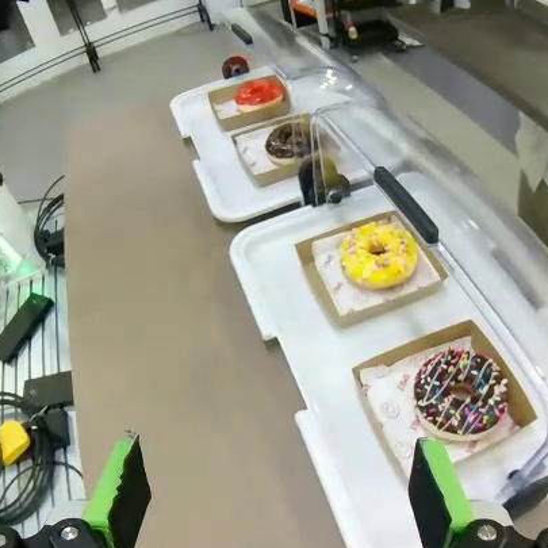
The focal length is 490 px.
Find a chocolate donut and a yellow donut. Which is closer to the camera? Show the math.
Chocolate donut: at (460, 387), depth ≈ 43.7 cm
Yellow donut: at (379, 252), depth ≈ 57.6 cm
Comparison: 43.7 < 57.6
Answer: chocolate donut
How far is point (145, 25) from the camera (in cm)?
397.4
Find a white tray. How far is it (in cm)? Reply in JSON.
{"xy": [364, 486], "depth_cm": 43.4}
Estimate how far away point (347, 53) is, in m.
2.892
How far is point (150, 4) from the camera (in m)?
3.876
